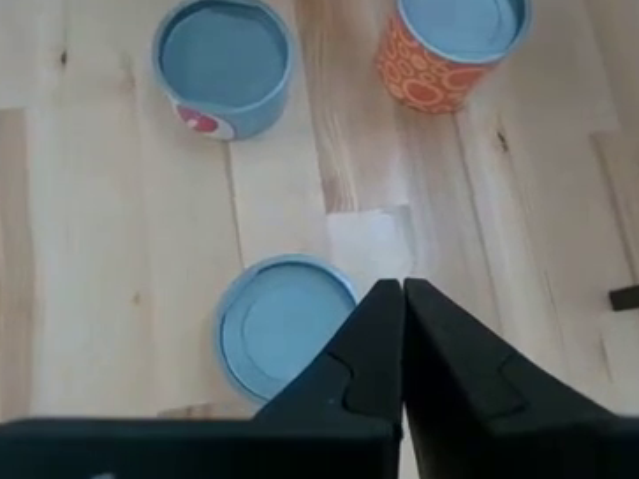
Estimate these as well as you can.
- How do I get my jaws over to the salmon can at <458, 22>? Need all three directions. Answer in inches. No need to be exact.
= 2 right, 2 up and 7 forward
